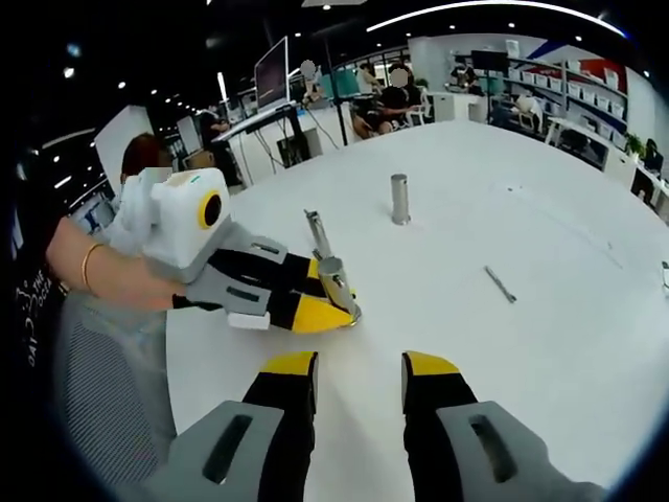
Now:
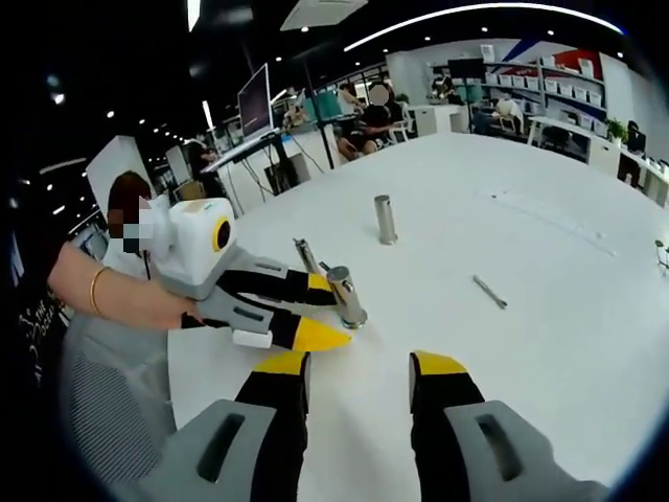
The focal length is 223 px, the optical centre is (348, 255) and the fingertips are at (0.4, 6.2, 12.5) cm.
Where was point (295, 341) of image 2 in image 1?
[294, 321]
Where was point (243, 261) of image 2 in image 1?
[238, 240]
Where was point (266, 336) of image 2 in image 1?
[263, 317]
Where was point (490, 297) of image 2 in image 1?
[500, 289]
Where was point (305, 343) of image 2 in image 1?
[305, 323]
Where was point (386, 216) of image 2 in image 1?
[401, 196]
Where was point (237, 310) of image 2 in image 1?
[231, 289]
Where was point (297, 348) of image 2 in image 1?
[297, 329]
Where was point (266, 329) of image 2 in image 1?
[263, 311]
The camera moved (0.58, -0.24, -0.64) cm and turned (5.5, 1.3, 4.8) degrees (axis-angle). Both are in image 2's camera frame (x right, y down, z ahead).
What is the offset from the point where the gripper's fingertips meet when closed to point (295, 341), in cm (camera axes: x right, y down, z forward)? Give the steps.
In image 1: (294, 321)
Lens distortion: small
Corrected for the turn = (294, 321) rotated by (-5.5, -1.3, -4.8) degrees = (293, 350)
Shift in y = 350 − 341 = 9 px, too small to triangulate
Estimated depth ≈ 16.3 cm
Right of the camera ≈ -4.2 cm
Down from the camera ≈ 6.8 cm
Offset = (right, down, depth) − fingertips = (-4.2, 6.8, 16.3) − (0.4, 6.2, 12.5) = (-4.6, 0.6, 3.8) cm
Is that point where the fingertips would close? no
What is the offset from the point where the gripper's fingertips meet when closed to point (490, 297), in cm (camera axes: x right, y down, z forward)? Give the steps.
In image 1: (500, 289)
Lens distortion: too large to triangulate
Estimated depth ≈ 19.1 cm
Right of the camera ≈ 14.5 cm
Down from the camera ≈ 4.3 cm
Offset = (right, down, depth) − fingertips = (14.5, 4.3, 19.1) − (0.4, 6.2, 12.5) = (14.1, -1.9, 6.6) cm
Is that point where the fingertips would close? no
